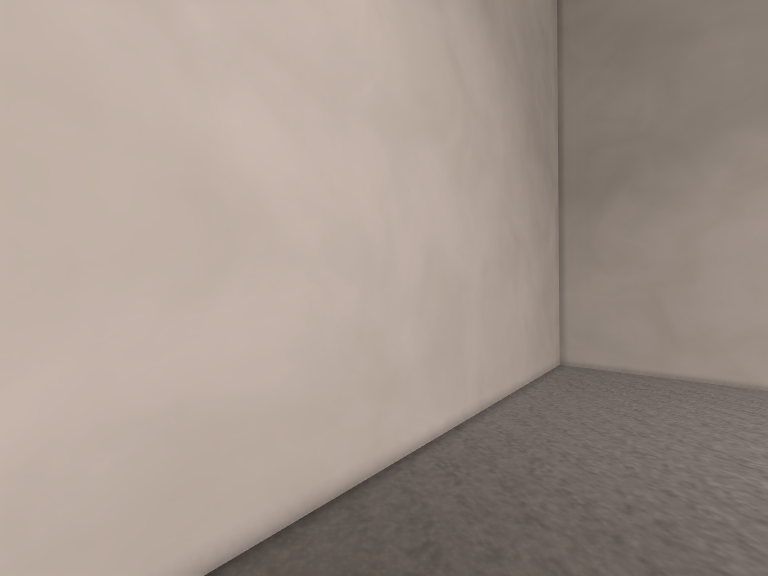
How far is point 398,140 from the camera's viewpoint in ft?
2.363

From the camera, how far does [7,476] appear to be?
272mm

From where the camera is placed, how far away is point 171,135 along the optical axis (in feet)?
1.219

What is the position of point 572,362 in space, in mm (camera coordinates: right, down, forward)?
(1215, 480, 1975)

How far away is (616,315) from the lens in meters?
1.845

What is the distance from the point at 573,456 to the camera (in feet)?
2.428

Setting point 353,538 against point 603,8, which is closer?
point 353,538

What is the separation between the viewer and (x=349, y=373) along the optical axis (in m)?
0.587

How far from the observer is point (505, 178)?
1283mm

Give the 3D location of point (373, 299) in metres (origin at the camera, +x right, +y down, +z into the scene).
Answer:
(-0.022, 0.024, 0.643)

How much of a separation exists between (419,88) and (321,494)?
36.80 inches

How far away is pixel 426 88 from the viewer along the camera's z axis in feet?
2.688

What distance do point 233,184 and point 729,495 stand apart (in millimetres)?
1053

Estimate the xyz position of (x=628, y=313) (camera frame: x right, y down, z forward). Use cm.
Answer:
(144.4, 15.1, 180.9)

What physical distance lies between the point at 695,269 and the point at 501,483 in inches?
71.95

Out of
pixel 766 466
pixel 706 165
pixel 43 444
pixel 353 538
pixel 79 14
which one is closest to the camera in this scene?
pixel 43 444

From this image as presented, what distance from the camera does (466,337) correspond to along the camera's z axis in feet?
3.199

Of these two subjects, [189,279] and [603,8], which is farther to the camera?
[603,8]

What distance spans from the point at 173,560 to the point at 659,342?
2242mm

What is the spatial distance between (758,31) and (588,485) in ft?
7.999

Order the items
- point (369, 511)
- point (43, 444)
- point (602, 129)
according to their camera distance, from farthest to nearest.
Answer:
1. point (602, 129)
2. point (369, 511)
3. point (43, 444)

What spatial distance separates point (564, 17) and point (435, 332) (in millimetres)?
2648
